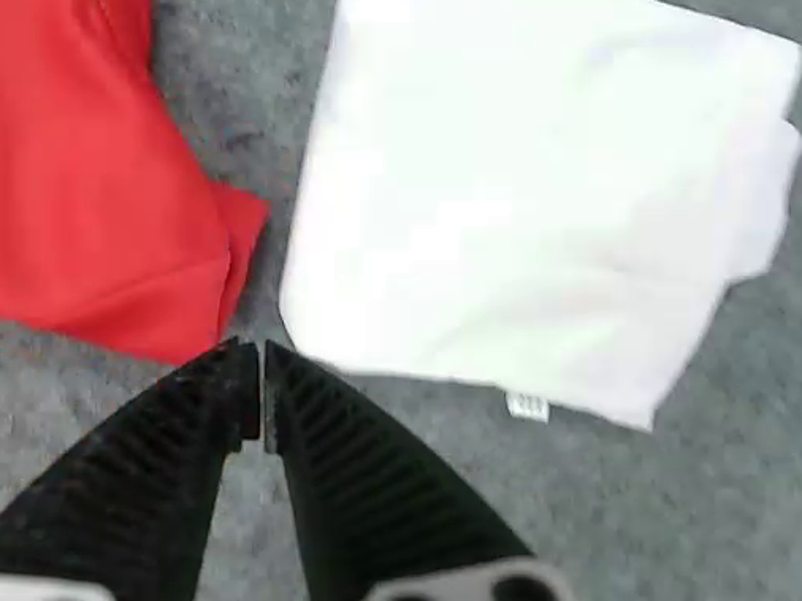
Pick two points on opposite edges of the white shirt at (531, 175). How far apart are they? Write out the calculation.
Physical size ≈ 17.2 cm
Edges: (309, 131), (784, 226)
Size in pixels = √((784 - 309)² + (226 - 131)²) = 484 px
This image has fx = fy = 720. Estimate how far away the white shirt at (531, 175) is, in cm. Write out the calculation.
Depth = focal length × physical size / size in pixels = 720 × 17.2 / 484 = 25.6 cm
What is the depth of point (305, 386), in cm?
12.2
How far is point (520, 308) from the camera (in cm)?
24.4
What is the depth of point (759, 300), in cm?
28.5
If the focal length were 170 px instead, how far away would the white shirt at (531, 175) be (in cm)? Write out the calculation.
Depth = focal length × physical size / size in pixels = 170 × 17.2 / 484 = 6.0 cm
